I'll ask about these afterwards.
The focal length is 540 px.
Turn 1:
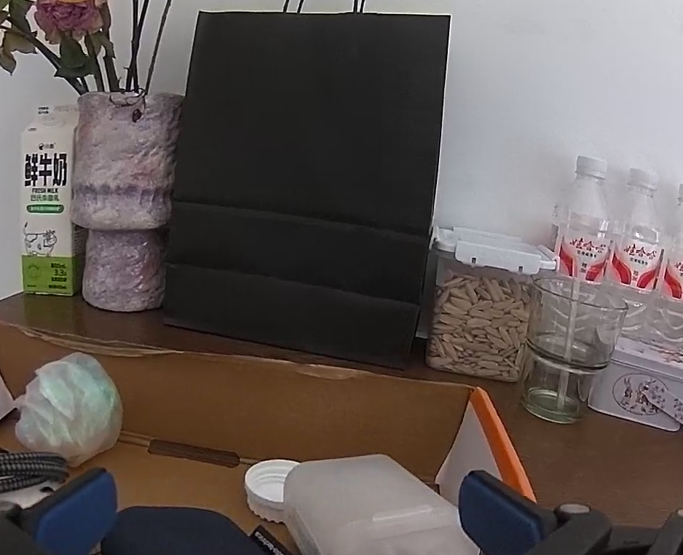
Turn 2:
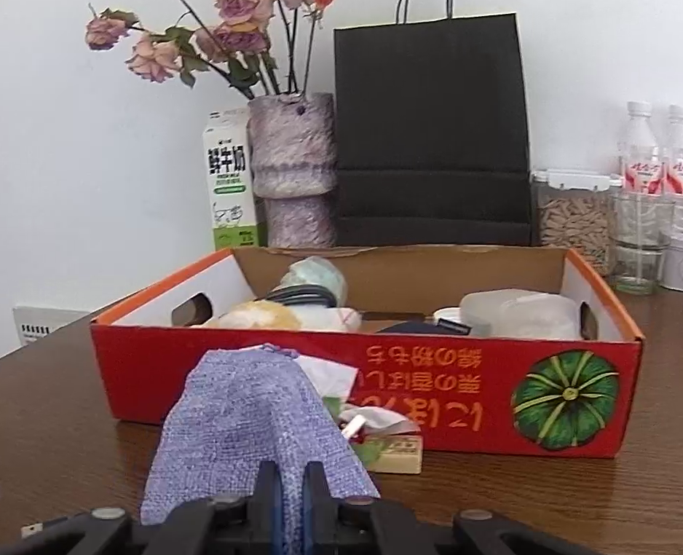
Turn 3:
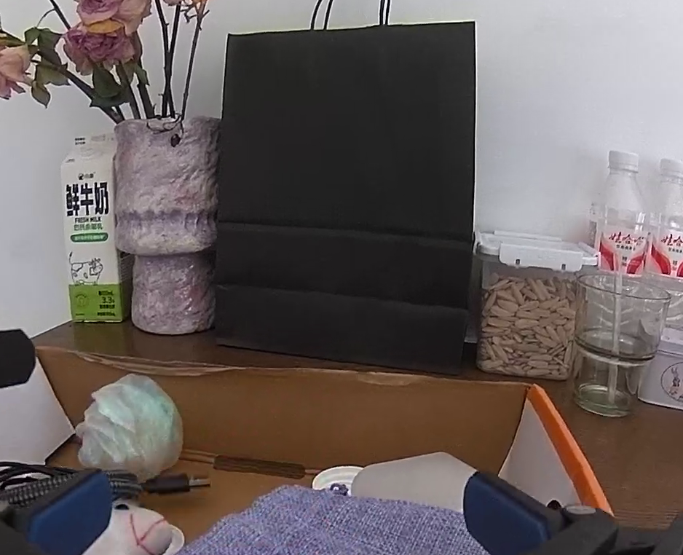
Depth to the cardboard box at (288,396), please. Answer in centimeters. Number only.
31.5
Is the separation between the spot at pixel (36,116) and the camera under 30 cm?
Nope.
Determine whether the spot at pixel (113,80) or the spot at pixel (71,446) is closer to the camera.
spot at pixel (71,446)
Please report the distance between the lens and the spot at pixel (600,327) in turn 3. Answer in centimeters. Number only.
42.8
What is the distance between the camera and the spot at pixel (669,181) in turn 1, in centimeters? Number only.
51.8
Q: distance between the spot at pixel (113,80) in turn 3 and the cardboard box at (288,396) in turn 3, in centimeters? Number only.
43.4
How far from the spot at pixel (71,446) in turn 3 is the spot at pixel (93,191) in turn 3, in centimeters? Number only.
36.5
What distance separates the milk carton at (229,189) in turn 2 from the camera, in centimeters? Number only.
81.5
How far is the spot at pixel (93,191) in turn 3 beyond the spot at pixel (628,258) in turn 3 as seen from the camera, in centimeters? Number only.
10.2
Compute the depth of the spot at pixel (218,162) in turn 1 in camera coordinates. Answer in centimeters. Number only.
50.6
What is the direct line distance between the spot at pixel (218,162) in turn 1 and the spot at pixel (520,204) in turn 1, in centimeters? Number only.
31.7
